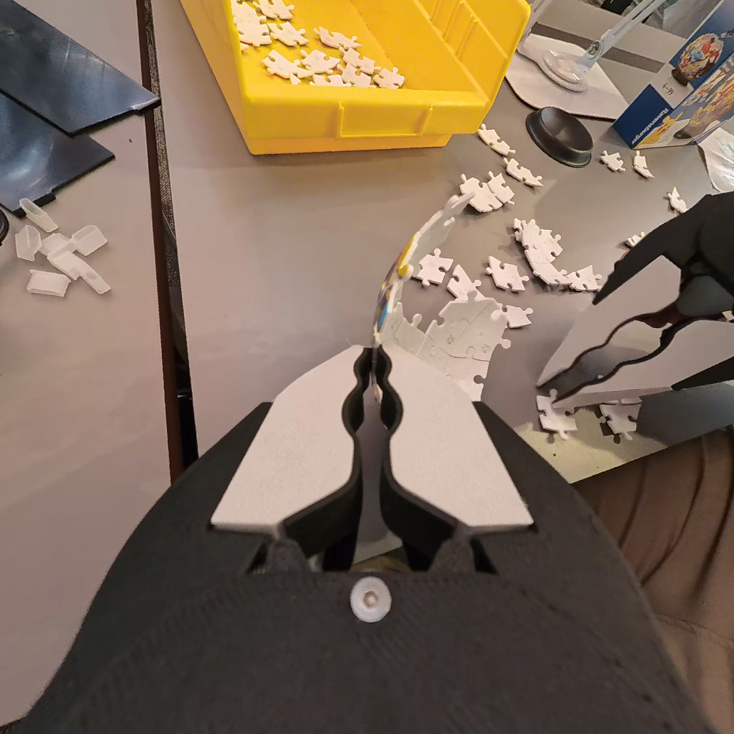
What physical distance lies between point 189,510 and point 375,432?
5.27 inches

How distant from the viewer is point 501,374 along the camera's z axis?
0.233 metres

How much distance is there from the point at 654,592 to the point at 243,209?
44.9cm

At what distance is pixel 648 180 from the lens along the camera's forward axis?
416 millimetres

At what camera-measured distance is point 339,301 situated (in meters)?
0.221

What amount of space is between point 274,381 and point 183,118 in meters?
0.215

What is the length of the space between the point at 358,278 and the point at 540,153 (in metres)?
0.298

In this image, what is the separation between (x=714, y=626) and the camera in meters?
0.234

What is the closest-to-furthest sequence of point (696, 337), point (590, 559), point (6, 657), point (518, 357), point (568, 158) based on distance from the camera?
point (590, 559) < point (6, 657) < point (696, 337) < point (518, 357) < point (568, 158)

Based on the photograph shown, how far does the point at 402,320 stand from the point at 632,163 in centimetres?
47.5

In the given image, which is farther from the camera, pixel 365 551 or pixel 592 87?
pixel 592 87

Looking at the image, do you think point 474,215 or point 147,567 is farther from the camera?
point 474,215

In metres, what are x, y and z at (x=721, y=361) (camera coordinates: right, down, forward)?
(0.189, -0.002, 0.170)

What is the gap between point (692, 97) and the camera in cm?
38.2

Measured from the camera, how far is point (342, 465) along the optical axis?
2.94 inches

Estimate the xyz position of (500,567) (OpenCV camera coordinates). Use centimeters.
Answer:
(2.3, 3.5, 5.5)

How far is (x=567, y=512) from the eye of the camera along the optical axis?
64mm

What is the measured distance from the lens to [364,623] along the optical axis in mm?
46

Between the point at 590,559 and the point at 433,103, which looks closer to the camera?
the point at 590,559

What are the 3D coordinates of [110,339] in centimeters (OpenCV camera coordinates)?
(-14.3, -1.5, 18.5)

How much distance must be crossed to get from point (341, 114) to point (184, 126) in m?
0.117

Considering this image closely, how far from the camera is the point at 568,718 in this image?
3.7cm

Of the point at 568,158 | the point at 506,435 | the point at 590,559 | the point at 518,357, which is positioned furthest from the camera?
the point at 568,158
